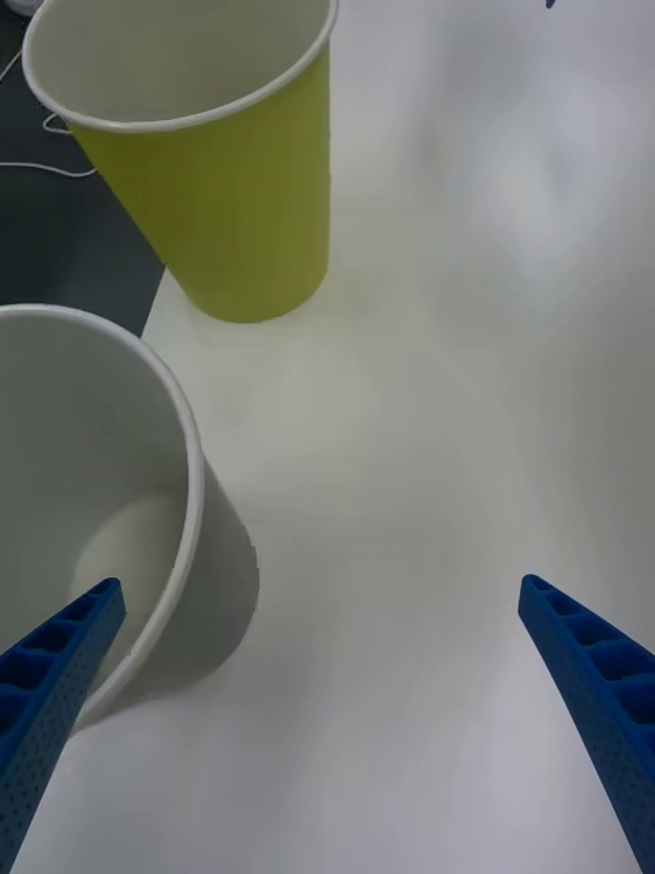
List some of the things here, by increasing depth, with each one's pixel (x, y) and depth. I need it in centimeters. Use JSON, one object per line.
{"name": "yellow-green paper cup", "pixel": [208, 120], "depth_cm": 30.7}
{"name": "white paper cup", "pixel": [105, 473], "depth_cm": 40.9}
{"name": "white cable", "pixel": [47, 126], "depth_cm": 187.8}

